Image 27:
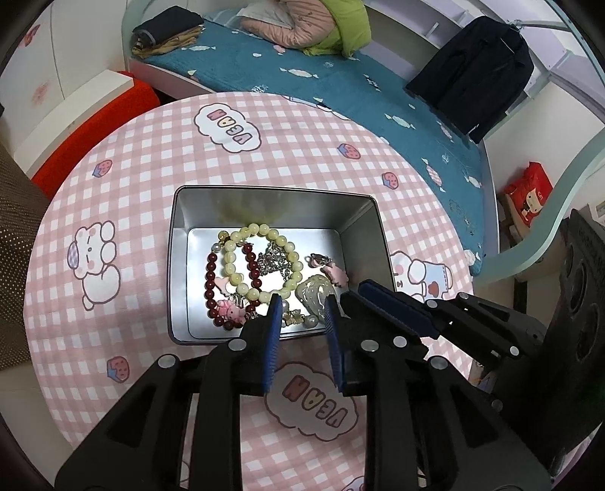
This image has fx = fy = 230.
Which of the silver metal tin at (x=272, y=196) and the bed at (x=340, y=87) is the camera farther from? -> bed
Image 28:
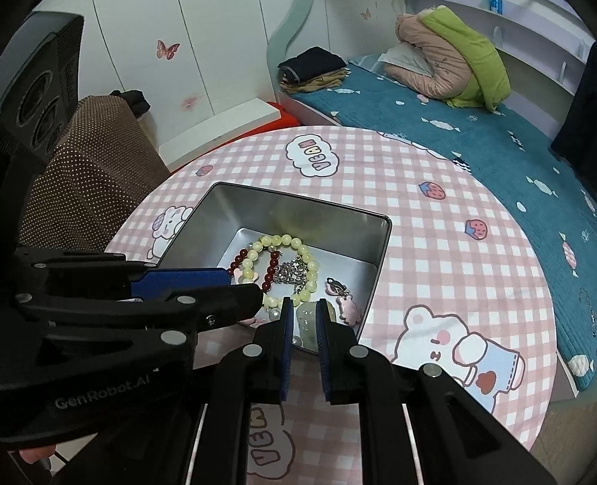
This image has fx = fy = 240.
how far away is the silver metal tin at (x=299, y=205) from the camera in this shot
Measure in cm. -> 17.3
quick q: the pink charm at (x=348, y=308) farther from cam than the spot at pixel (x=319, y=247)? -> no
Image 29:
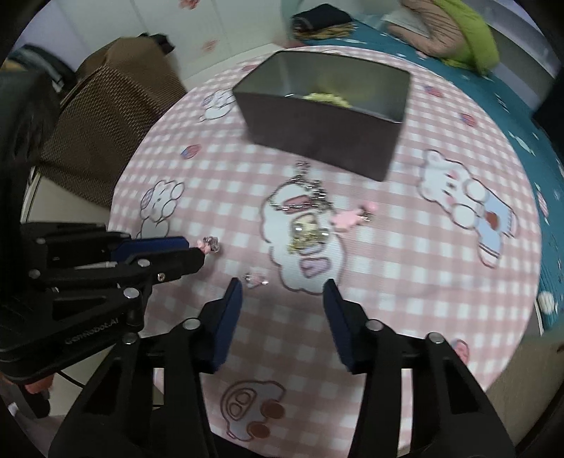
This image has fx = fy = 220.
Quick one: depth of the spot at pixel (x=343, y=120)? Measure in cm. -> 13.5
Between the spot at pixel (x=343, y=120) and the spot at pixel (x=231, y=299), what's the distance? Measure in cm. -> 13.4
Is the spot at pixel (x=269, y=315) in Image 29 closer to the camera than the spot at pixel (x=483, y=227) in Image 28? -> yes
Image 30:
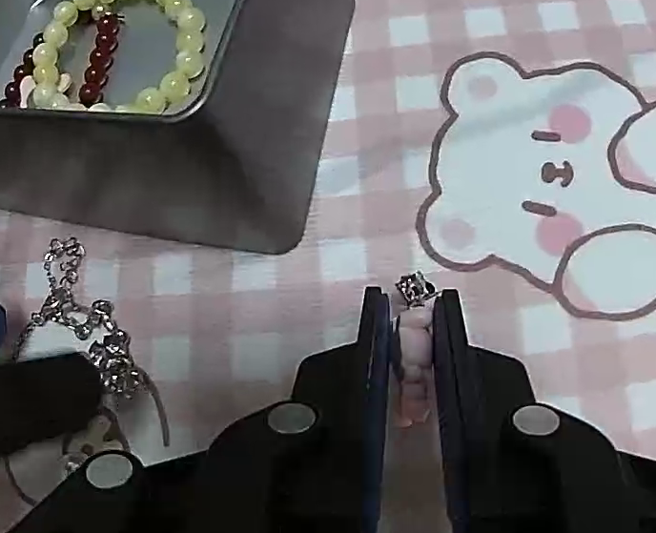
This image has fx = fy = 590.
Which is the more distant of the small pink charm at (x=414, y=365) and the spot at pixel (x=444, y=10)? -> spot at pixel (x=444, y=10)
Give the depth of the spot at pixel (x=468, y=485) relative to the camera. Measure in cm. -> 7.5
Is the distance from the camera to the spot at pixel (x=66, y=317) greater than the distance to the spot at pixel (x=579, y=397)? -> yes
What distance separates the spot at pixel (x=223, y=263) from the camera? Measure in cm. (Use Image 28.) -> 22.4
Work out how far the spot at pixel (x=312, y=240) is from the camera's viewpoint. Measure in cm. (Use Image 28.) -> 20.9
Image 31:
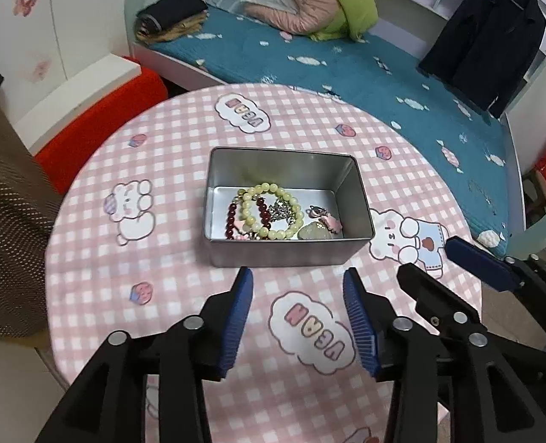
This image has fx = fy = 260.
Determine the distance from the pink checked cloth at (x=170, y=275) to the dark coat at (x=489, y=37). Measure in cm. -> 158.5
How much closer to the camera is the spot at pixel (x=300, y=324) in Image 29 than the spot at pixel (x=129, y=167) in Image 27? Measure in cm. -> 4.1
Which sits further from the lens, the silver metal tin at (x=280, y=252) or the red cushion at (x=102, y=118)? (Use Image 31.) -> red cushion
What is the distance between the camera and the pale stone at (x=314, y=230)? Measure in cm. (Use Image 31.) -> 27.5
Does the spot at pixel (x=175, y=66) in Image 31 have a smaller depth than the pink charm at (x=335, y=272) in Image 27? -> no
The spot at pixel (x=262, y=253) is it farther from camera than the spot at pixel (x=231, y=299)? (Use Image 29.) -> yes
